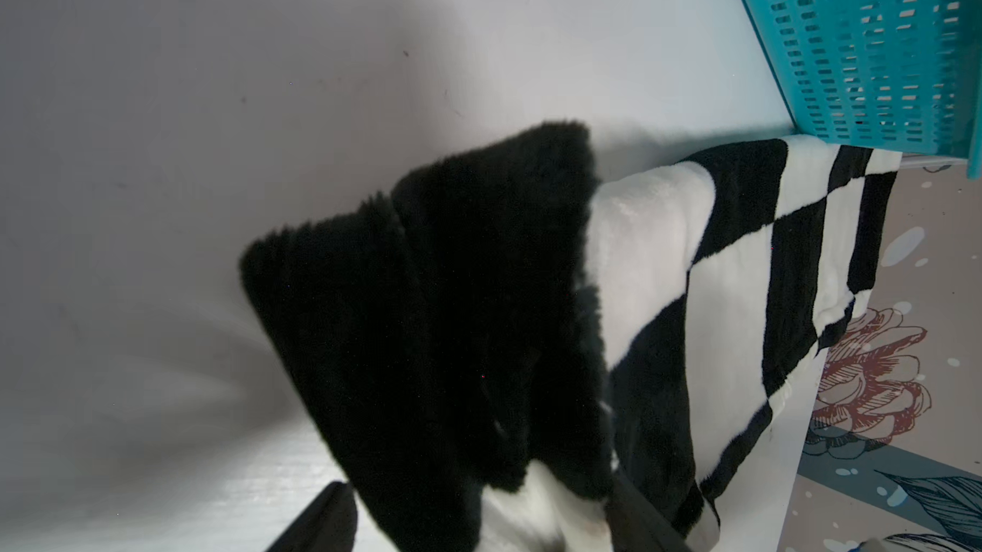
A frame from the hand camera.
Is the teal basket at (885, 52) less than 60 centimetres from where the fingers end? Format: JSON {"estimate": true}
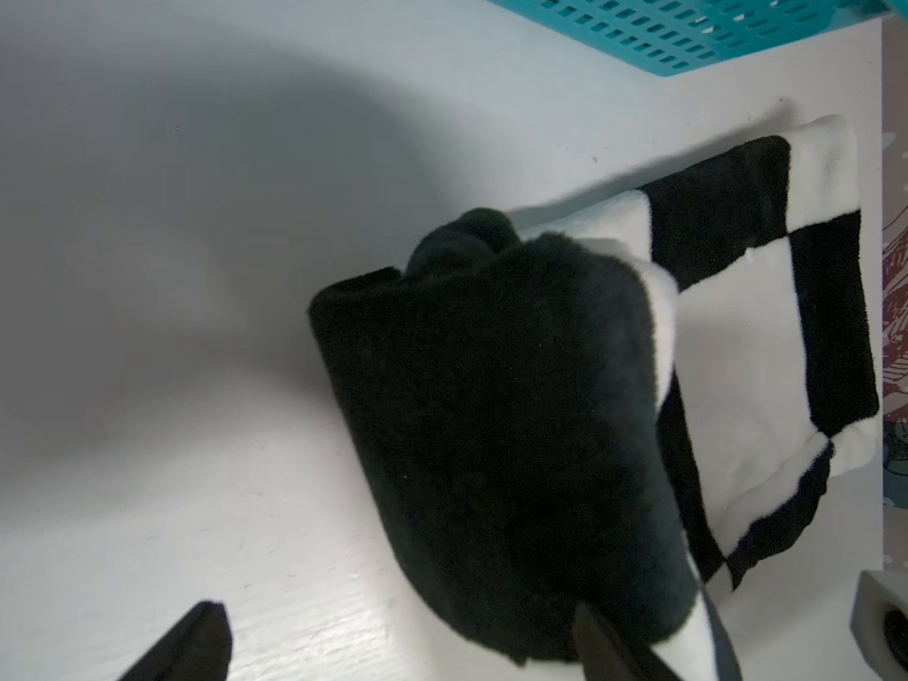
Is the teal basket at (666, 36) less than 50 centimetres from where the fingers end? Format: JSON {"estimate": true}
